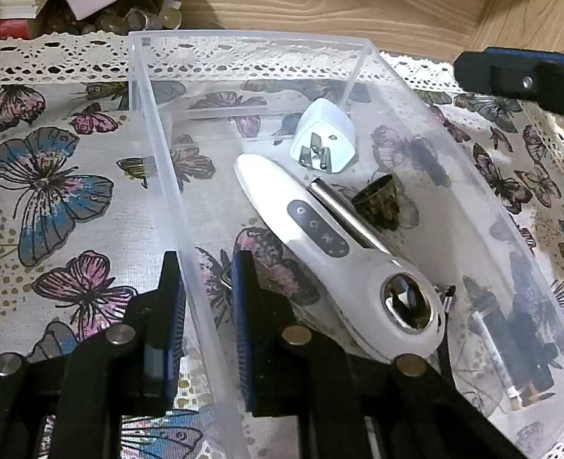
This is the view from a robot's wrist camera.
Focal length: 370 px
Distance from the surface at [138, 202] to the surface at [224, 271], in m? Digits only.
0.063
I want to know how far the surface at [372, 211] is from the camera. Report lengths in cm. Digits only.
22.2
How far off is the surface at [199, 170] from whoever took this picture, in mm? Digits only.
224
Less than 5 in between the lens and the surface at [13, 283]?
No.
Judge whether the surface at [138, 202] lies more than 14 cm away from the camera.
Yes.
